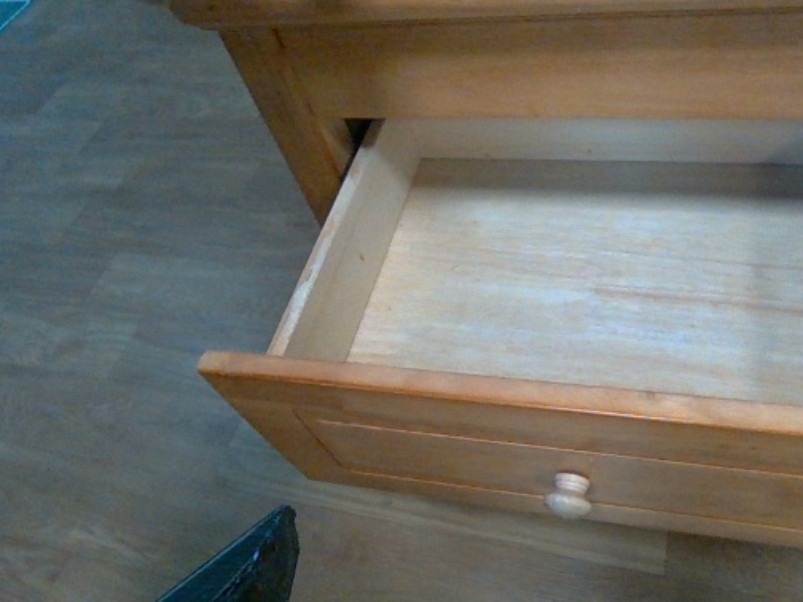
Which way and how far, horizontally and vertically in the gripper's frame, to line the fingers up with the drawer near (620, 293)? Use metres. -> right 0.075 / down 0.091
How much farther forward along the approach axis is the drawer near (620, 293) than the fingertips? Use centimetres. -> 31.7
